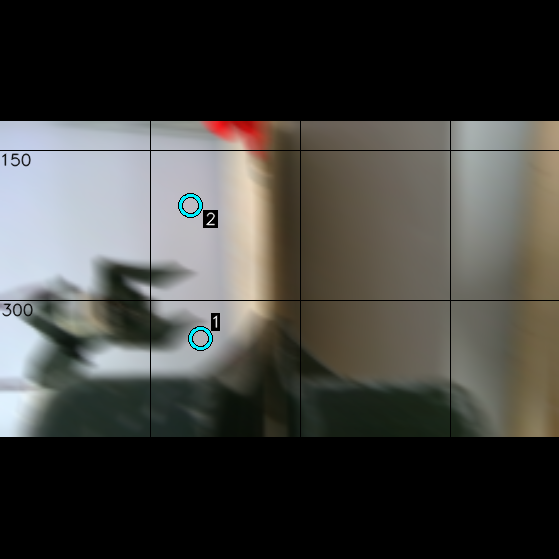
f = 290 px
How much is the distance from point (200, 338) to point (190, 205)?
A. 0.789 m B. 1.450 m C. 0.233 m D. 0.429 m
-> D.
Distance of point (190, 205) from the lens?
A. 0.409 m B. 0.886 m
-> B.
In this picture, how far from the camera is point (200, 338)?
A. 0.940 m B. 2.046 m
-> A.
